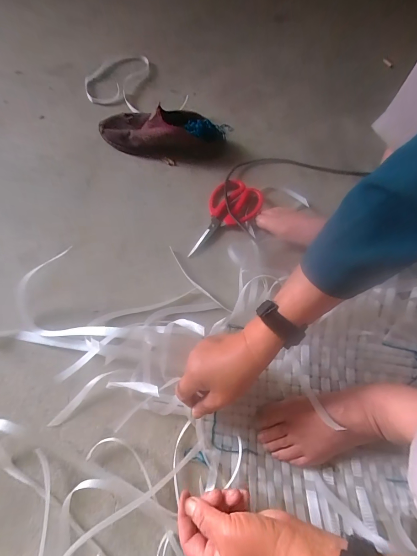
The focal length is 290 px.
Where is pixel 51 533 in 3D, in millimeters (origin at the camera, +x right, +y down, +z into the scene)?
(-176, 286, 321)

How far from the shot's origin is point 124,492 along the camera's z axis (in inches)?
12.34

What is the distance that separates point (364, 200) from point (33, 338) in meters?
0.445

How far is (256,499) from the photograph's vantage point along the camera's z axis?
1.134ft

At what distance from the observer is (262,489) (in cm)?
35.3

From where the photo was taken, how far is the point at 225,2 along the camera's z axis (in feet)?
2.148

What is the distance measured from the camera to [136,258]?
48.5cm

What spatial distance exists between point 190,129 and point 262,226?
0.239 m

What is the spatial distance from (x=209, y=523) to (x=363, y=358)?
12.52 inches

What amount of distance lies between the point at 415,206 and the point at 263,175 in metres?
0.390

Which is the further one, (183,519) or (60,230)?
(60,230)

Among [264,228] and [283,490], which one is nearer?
[283,490]

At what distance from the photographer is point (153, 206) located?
0.536 metres

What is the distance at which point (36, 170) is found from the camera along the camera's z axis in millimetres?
545

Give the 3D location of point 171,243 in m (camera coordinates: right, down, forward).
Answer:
(-0.064, -0.061, 0.500)

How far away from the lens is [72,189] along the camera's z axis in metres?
0.528

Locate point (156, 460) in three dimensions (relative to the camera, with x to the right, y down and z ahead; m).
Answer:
(-0.065, 0.229, 0.359)

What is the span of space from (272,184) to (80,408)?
0.518 meters

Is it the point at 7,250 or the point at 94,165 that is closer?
the point at 7,250

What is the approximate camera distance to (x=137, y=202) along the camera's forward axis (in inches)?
21.01

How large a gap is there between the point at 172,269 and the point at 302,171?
0.363 m

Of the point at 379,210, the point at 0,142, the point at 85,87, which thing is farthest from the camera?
the point at 85,87

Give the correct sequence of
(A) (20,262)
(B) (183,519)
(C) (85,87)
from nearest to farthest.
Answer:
(B) (183,519), (A) (20,262), (C) (85,87)
